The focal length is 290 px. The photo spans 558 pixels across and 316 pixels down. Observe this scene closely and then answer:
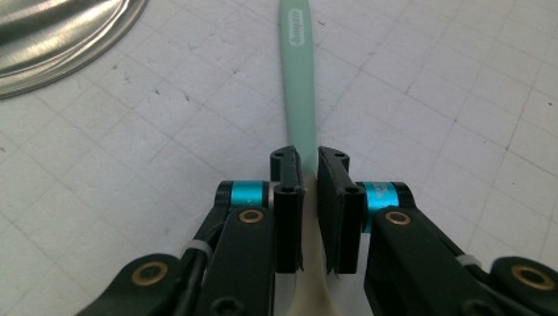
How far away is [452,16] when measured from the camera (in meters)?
0.151

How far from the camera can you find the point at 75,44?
0.434 ft

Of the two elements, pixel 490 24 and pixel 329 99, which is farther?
pixel 490 24

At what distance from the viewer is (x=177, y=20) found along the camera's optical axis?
0.475 feet

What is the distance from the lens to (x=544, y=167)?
0.119 metres

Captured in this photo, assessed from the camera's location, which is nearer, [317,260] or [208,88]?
[317,260]

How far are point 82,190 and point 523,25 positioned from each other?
225mm

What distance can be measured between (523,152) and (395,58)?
0.069 meters

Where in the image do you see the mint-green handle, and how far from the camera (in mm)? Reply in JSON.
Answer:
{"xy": [298, 79], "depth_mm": 129}

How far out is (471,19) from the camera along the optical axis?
151 millimetres

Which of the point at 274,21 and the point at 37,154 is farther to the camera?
the point at 274,21

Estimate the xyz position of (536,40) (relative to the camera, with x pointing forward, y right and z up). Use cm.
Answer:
(14.6, 13.2, 6.1)

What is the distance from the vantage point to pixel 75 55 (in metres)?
0.131

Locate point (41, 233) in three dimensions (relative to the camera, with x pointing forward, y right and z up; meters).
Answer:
(0.104, -0.087, -0.028)

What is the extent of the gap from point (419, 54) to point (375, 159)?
63mm

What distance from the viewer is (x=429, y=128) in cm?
12.5

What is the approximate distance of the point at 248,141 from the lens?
0.120 m
